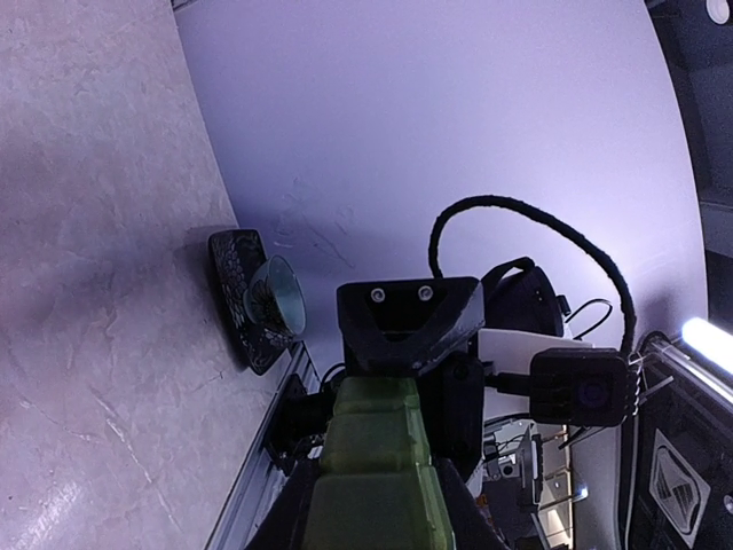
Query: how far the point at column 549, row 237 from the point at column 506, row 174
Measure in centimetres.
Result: The distance is about 14.6 cm.
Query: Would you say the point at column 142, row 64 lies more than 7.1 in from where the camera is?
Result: Yes.
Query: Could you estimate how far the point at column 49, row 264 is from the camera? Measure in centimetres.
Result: About 23.6 cm from the camera.
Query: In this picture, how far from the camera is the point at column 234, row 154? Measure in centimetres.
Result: That's 70.0 cm.
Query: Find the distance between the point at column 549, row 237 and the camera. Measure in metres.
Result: Looks like 0.715 m.
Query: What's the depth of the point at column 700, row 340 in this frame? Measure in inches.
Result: It's about 25.1 in away.
